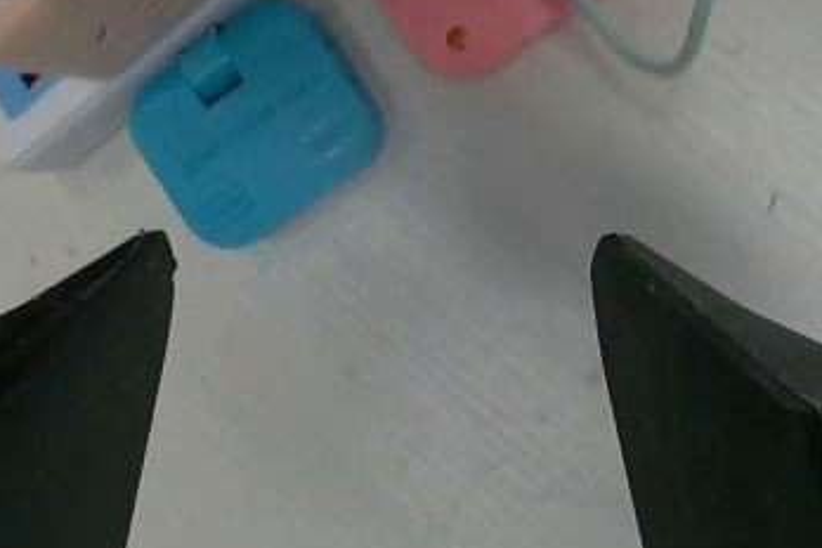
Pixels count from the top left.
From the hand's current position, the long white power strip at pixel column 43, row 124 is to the left.
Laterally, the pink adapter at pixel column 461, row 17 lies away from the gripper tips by 0.020 m right.
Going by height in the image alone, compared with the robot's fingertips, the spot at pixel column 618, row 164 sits higher.
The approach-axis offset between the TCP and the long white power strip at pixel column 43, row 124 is 0.097 m.
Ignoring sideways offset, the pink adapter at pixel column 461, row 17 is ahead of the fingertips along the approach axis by 0.102 m.
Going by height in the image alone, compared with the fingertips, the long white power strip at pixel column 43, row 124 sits higher.
